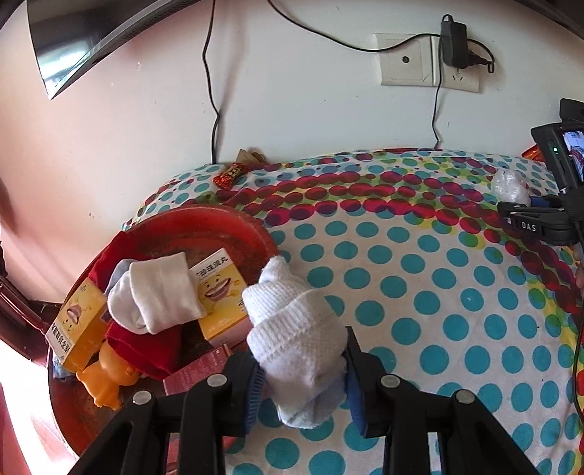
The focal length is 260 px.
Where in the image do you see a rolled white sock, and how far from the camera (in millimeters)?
(296, 334), 86 millimeters

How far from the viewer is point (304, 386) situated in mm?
78

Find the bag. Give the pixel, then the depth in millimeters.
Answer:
(508, 185), 223 millimeters

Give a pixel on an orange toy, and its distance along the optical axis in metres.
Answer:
(107,378), 0.154 metres

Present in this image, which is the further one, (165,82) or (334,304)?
(165,82)

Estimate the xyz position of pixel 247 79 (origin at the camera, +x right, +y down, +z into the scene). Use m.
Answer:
(-0.069, -0.243, 0.332)

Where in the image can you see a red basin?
(220,225)

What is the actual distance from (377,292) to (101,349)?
0.259 metres

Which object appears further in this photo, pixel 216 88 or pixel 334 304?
pixel 216 88

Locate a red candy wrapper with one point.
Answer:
(230,175)

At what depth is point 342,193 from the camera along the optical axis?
0.323 meters

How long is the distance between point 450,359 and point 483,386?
3.8 cm

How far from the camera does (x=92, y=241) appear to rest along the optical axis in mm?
629

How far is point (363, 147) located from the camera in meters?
0.395

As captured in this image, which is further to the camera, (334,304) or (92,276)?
(92,276)

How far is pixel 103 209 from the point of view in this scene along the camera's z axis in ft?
1.752

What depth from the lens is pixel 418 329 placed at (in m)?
0.175

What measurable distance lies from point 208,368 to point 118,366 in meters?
0.093

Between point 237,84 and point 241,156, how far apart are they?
5.01 inches

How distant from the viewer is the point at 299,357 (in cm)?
8.2

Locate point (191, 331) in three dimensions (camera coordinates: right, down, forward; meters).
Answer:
(-0.096, 0.087, 0.216)

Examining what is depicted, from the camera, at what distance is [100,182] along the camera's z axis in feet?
1.559
